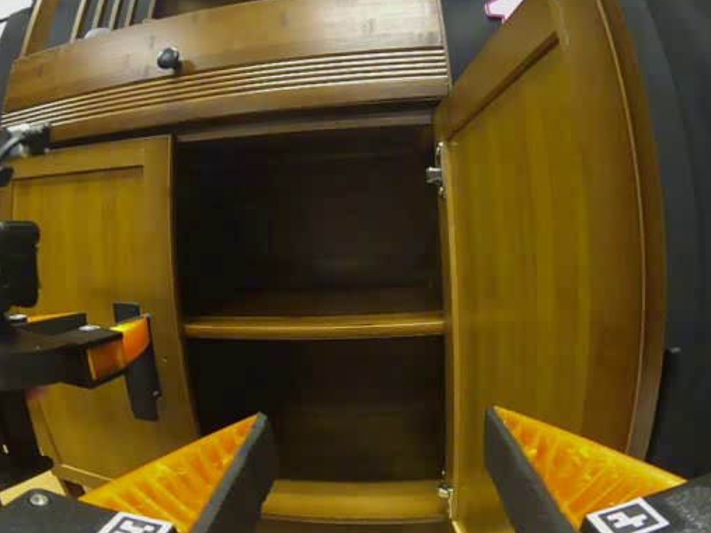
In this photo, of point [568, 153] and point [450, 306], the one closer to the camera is point [568, 153].
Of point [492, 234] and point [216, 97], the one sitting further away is point [216, 97].
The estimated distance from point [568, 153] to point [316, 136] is 342 mm.
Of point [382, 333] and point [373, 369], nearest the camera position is point [382, 333].
